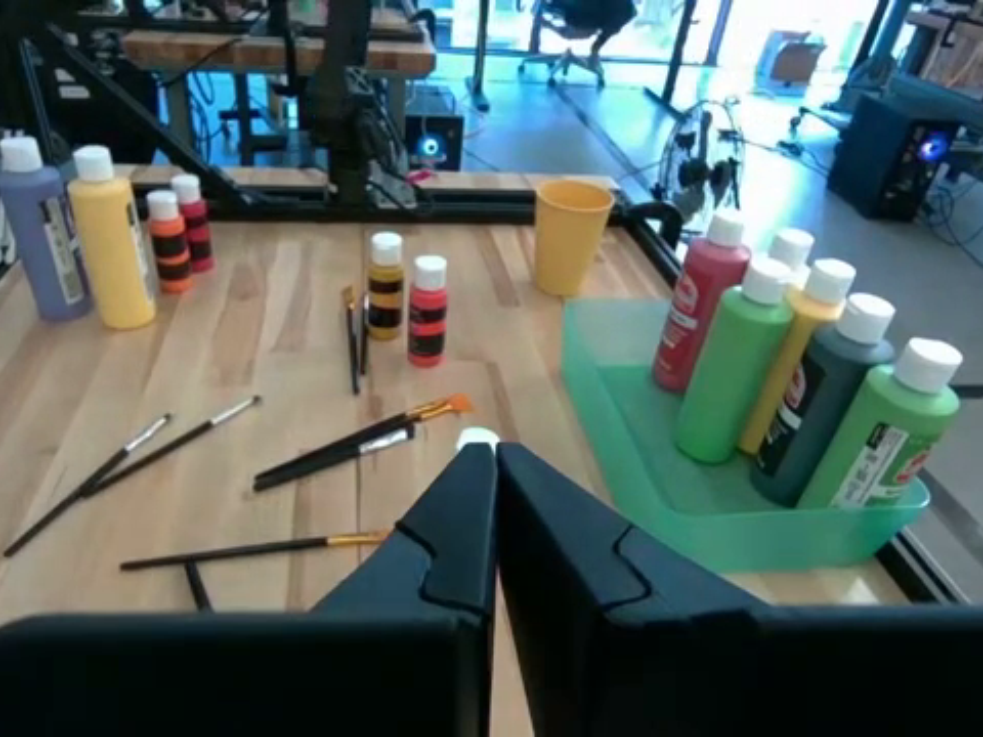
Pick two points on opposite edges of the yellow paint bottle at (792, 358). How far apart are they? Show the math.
Real size ~ 15.2 cm
Opposite edges: (754, 454), (832, 260)
Size in the image = sqrt((832 - 754)**2 + (454 - 260)**2) = 209 px
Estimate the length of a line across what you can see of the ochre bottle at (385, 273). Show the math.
Real size ~ 10.0 cm
Opposite edges: (385, 232), (385, 338)
Size in the image = 338 - 232 = 106 px
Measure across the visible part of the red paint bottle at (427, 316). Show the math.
Real size ~ 10.0 cm
Opposite edges: (424, 367), (431, 257)
Size in the image = sqrt((431 - 424)**2 + (367 - 257)**2) = 110 px
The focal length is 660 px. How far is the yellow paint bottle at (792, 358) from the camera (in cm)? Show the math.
Distance = focal length * real size / size in the image = 660 * 15.2 / 209 = 48.0 cm
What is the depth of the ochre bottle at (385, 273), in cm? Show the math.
Distance = focal length * real size / size in the image = 660 * 10.0 / 106 = 62.3 cm
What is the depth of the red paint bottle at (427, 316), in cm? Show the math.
Distance = focal length * real size / size in the image = 660 * 10.0 / 110 = 60.0 cm
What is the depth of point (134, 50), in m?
1.568
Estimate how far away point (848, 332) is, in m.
0.416
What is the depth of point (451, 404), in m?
0.556
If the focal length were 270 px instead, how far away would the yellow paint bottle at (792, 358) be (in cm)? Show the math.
Distance = focal length * real size / size in the image = 270 * 15.2 / 209 = 19.6 cm
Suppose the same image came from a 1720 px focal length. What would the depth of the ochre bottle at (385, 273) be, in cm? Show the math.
Distance = focal length * real size / size in the image = 1720 * 10.0 / 106 = 162.3 cm
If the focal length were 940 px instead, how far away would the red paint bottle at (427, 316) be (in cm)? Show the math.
Distance = focal length * real size / size in the image = 940 * 10.0 / 110 = 85.5 cm
